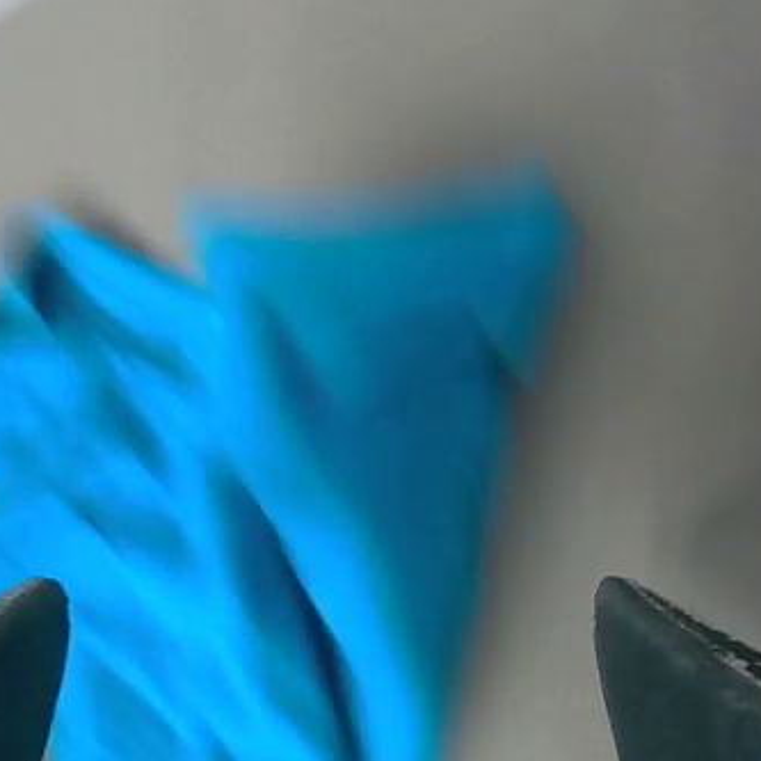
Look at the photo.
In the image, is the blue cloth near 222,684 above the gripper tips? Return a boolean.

False.

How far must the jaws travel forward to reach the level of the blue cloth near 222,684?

That'd be 2.5cm.

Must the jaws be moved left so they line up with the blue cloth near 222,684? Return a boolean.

True

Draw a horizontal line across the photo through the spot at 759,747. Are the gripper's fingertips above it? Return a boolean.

True.

